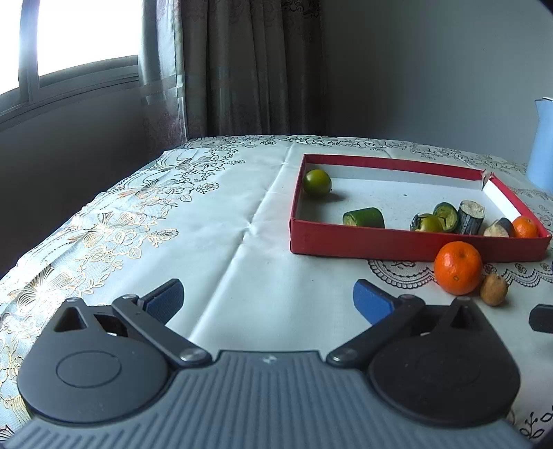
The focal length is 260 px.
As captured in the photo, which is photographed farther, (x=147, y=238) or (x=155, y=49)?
(x=155, y=49)

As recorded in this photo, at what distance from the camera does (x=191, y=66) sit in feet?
1.958

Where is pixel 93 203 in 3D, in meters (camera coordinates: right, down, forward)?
(-0.280, -0.024, 0.342)

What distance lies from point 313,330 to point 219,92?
698 millimetres

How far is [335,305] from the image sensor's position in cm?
17.1

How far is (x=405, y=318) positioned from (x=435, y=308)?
2.1 cm

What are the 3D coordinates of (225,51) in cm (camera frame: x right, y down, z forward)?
(-12.6, -48.2, 62.2)

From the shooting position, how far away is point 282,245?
23.5cm

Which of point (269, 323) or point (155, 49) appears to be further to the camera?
point (155, 49)

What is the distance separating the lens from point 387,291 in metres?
0.178

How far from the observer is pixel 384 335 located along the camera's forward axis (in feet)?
0.221

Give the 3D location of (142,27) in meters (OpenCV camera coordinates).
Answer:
(-0.376, -0.567, 0.538)

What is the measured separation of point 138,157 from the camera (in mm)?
727

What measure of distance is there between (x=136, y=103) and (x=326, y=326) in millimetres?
811

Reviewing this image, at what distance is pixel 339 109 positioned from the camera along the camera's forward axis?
119.6 centimetres

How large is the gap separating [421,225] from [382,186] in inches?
5.64

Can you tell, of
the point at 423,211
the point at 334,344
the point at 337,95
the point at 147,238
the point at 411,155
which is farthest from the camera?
the point at 337,95

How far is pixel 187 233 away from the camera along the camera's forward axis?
0.854 feet

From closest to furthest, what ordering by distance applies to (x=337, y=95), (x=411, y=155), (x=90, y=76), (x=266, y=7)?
(x=411, y=155), (x=90, y=76), (x=266, y=7), (x=337, y=95)

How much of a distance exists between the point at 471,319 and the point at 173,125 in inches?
29.65

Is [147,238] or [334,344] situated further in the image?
[147,238]

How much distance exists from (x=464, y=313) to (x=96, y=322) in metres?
0.135

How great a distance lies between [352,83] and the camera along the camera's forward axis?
3.596ft
